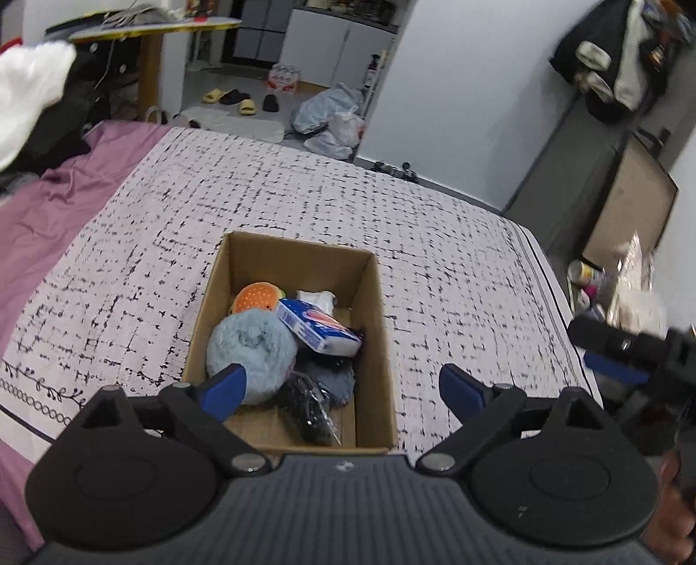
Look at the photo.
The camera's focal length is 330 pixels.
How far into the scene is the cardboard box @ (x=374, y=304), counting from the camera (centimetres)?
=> 30.0 centimetres
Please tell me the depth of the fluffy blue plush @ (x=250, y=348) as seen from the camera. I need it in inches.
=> 10.3 inches
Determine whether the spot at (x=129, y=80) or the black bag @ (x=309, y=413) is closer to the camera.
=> the black bag @ (x=309, y=413)
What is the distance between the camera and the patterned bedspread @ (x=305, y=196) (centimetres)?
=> 55.9 centimetres
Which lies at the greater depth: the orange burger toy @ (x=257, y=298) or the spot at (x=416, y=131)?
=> the spot at (x=416, y=131)
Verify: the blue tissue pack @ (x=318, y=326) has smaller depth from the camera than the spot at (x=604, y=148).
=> yes
